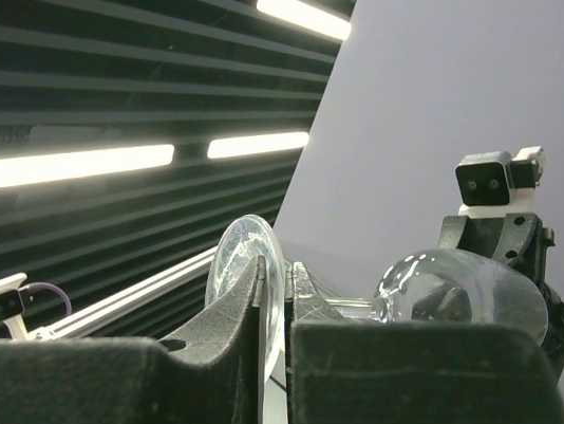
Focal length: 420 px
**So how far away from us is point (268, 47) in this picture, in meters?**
About 2.604 meters.

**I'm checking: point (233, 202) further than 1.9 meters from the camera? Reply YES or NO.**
YES

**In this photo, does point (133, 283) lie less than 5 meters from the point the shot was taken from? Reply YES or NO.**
YES

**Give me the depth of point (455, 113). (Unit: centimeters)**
About 71.2 centimeters from the camera.

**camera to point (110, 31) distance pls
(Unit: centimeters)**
Approximately 173.1 centimeters.

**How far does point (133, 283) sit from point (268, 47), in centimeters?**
Roughly 175.1 centimeters.

